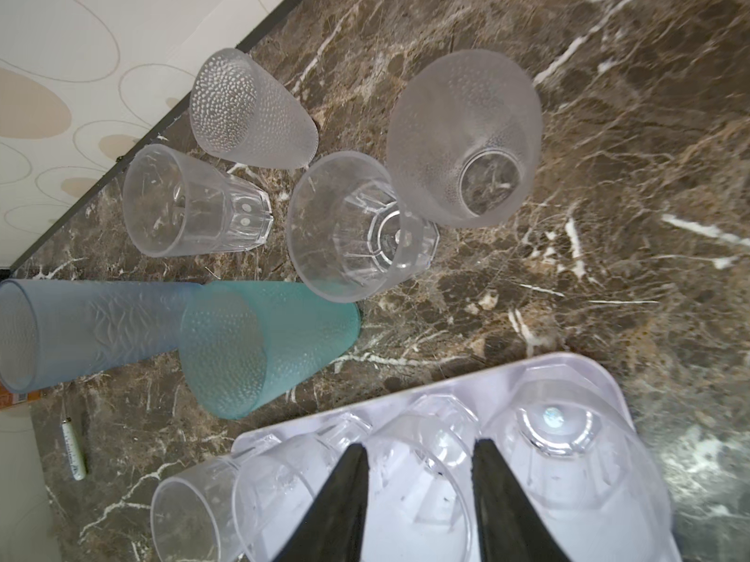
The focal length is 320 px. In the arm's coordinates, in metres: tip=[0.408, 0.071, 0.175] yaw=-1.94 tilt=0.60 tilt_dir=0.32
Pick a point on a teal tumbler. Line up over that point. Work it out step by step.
Teal tumbler: at (263, 332)
Spot straight below the gripper: (500, 344)
Gap right in the image ≈ -0.116 m
Gap up in the image ≈ 0.020 m
Image right, in the arm's axes = (cos(yaw), sin(yaw)) = (cos(-1.94), sin(-1.94)) = (-0.361, -0.933)
Image up, in the arm's axes = (-sin(yaw), cos(yaw)) = (0.933, -0.361)
Move = gap right × image right + gap up × image up = -0.116 × (-0.361, -0.933) + 0.020 × (0.933, -0.361) = (0.061, 0.101) m
Target = tip + move = (0.408, 0.071) + (0.061, 0.101) = (0.469, 0.172) m
Length of the move = √(0.061² + 0.101²) = 0.118 m
Lined up before the move (within 0.02 m)? 0.118 ≥ 0.02, so no
